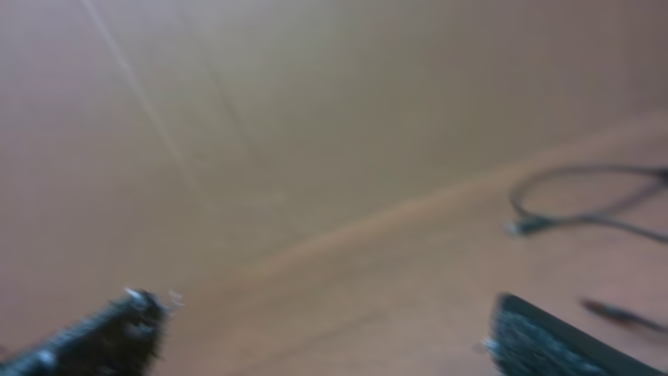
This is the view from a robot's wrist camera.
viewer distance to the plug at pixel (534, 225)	15.9 inches.
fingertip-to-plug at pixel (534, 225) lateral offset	9.6 inches right.
